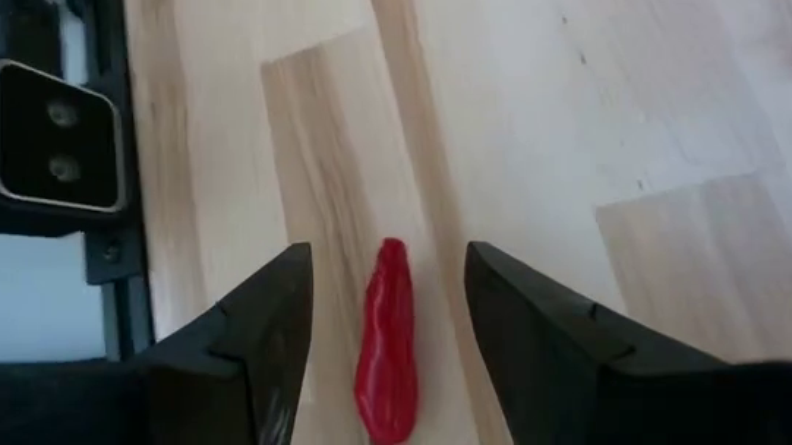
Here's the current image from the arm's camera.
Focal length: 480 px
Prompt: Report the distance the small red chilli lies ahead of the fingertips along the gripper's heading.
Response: 0.3 inches

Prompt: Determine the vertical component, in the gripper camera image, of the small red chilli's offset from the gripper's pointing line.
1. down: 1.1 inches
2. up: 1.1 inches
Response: 1

